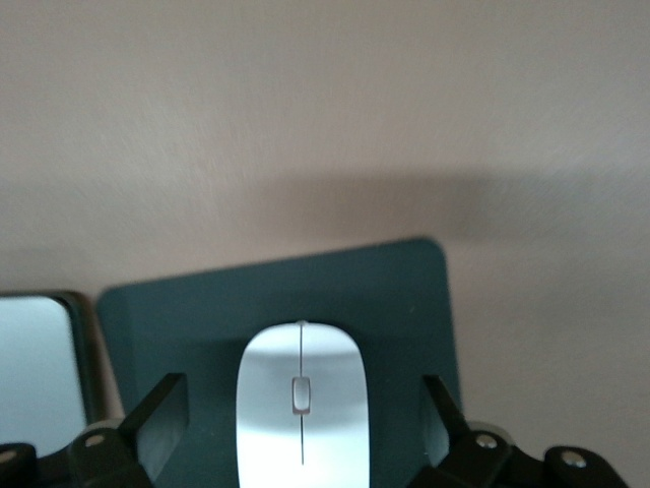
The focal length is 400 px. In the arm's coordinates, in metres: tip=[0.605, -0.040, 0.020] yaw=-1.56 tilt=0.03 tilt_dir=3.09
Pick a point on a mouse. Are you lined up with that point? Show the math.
Mouse: pixel (302, 402)
Where the gripper would land: (303, 395)
Error right in the picture: about -0.001 m
Error up in the picture: about -0.003 m
Picture right, in the arm's axes = (cos(yaw), sin(yaw)) = (cos(-1.56), sin(-1.56)) = (0.011, -1.000)
Picture up, in the arm's axes = (-sin(yaw), cos(yaw)) = (1.000, 0.011)
Move = error right * picture right + error up * picture up = -0.001 * (0.011, -1.000) + (-0.003) * (1.000, 0.011) = (-0.003, 0.001) m
Goal = tip + move = (0.605, -0.040) + (-0.003, 0.001) = (0.602, -0.039) m
Distance to move = sqrt((-0.003)^2 + 0.001^2) = 0.003 m
Lined up (within 0.02 m)? 0.003 < 0.02, so yes
